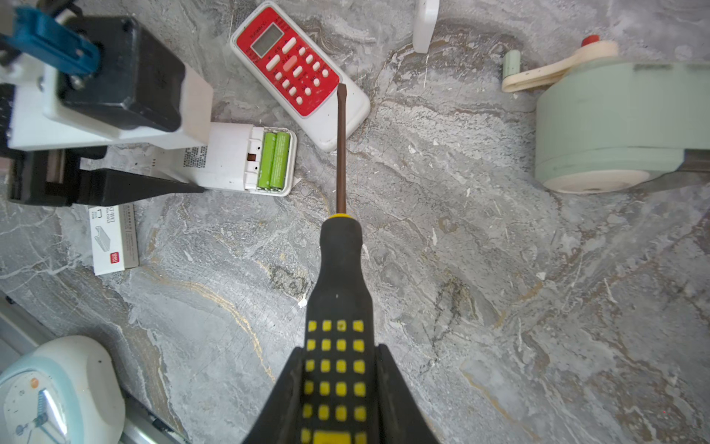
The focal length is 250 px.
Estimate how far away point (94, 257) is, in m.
0.218
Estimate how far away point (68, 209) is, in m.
0.245
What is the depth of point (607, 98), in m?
0.139
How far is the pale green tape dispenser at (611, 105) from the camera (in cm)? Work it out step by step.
Actual size ≈ 8.7 cm
Opposite edges: (598, 40), (629, 187)
Size in pixels = sqrt((629 - 598)^2 + (187 - 40)^2) = 150 px
Distance from the camera = focal length * actual size / size in pixels = 250 * 8.7 / 150 = 14.5 cm
